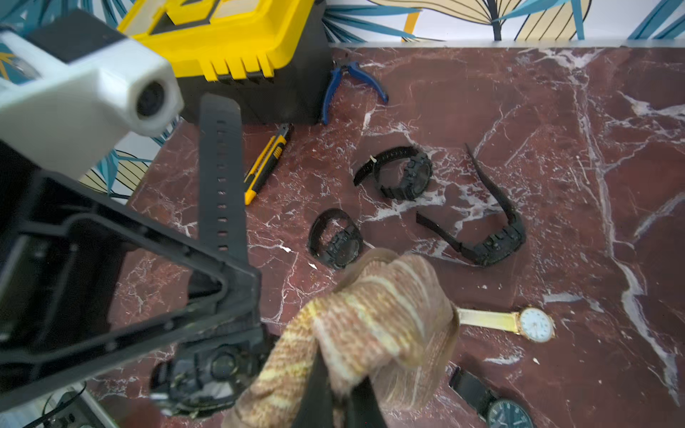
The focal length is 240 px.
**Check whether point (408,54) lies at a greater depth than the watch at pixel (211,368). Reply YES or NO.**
YES

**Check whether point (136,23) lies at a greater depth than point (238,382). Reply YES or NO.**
YES

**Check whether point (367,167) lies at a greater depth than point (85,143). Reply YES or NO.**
YES

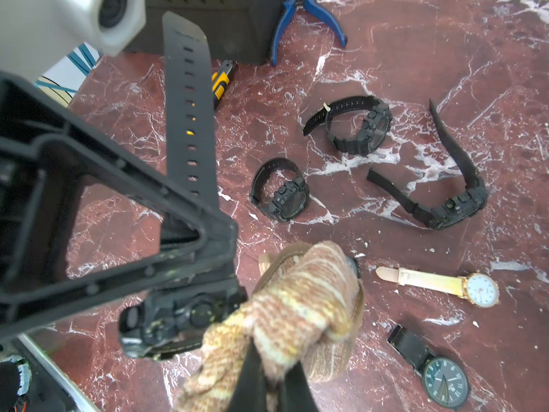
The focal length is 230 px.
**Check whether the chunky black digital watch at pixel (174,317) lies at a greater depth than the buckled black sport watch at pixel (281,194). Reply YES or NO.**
NO

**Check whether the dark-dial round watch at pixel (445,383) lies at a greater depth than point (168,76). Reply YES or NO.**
YES

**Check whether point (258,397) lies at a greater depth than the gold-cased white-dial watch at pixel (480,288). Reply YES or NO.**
NO

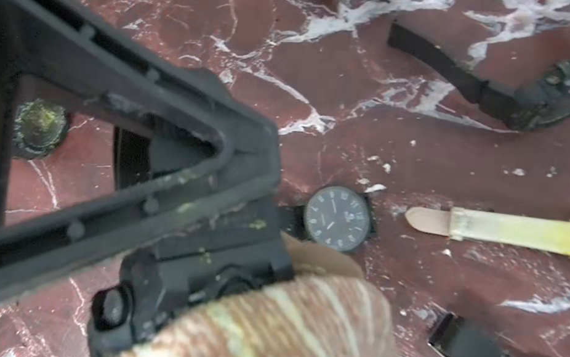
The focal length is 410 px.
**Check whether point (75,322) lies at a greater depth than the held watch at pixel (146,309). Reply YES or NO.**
YES

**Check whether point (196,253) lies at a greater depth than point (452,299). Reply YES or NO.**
NO

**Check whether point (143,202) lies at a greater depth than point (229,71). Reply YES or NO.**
NO

